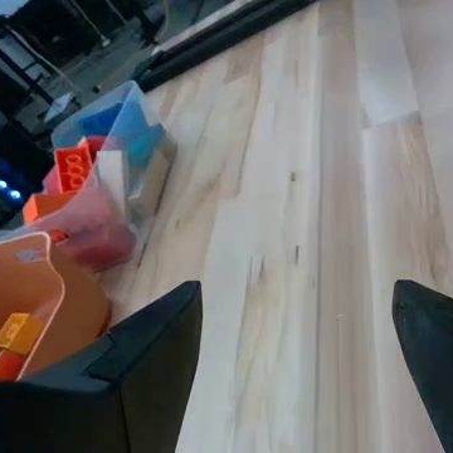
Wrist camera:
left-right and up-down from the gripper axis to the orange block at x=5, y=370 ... 20 centimeters left, 14 centimeters down.
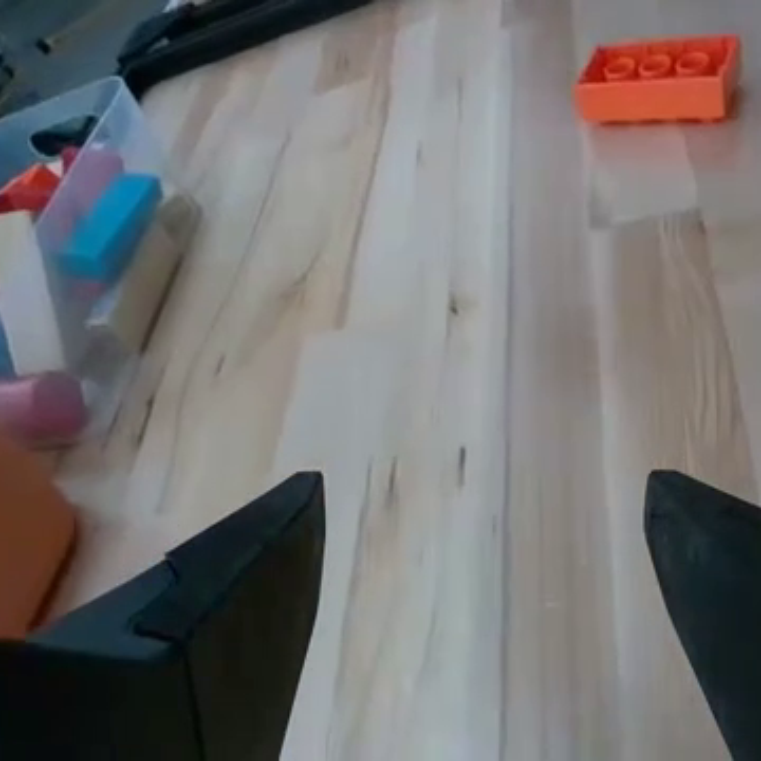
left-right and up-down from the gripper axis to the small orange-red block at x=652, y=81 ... 9 centimeters right, 8 centimeters up.
